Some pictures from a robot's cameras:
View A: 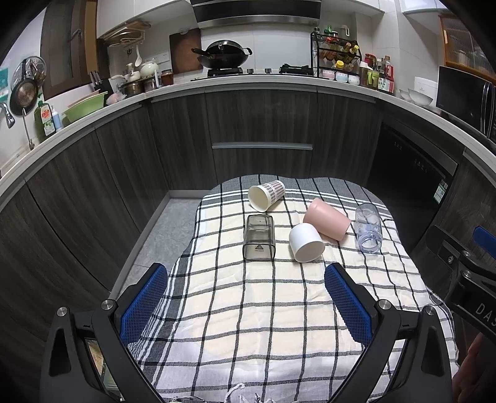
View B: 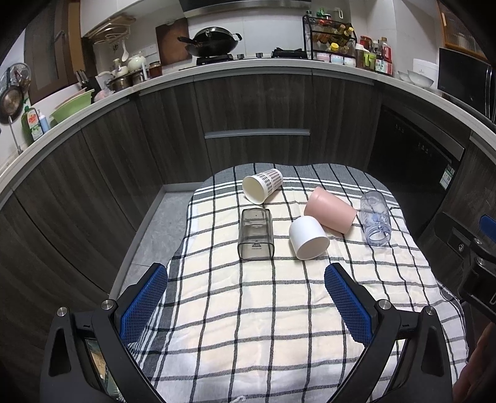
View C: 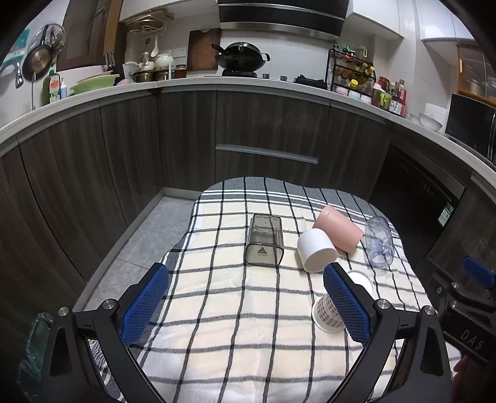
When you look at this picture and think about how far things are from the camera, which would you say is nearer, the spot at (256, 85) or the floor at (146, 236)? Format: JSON {"value": "spot at (256, 85)"}
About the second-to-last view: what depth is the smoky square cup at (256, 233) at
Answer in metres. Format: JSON {"value_m": 0.409}
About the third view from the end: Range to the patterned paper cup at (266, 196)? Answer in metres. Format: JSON {"value_m": 0.485}
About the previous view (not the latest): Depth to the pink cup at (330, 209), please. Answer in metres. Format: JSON {"value_m": 0.368}
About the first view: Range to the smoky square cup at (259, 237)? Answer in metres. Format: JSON {"value_m": 0.449}
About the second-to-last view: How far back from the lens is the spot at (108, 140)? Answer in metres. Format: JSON {"value_m": 0.702}
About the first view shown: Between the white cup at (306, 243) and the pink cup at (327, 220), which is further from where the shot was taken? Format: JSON {"value": "pink cup"}
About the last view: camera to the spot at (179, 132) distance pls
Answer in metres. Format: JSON {"value_m": 1.028}
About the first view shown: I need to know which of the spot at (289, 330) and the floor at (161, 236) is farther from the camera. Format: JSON {"value": "floor at (161, 236)"}
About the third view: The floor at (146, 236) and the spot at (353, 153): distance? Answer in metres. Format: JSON {"value_m": 1.306}
